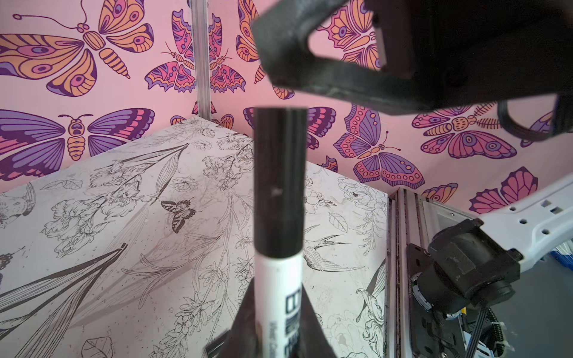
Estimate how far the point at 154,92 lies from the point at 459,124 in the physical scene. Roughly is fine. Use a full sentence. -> In the real scene, the point at 459,124 and the point at 154,92 are separated by 81 centimetres, point to point.
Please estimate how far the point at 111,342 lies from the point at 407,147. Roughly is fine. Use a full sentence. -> A string stretched from the point at 111,342 to the point at 407,147 would measure 68 centimetres.
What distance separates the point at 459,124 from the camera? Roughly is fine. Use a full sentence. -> The distance from the camera to the point at 459,124 comes out to 47 centimetres.
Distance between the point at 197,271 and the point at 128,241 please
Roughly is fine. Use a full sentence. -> The actual distance between the point at 197,271 and the point at 128,241 is close to 13 centimetres.
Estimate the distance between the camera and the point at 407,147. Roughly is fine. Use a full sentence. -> The point at 407,147 sits 54 centimetres from the camera.
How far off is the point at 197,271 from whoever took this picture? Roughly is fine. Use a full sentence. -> The depth of the point at 197,271 is 33 centimetres.
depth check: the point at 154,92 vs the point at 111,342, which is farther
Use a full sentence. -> Between the point at 154,92 and the point at 111,342, the more distant from the lens is the point at 154,92.
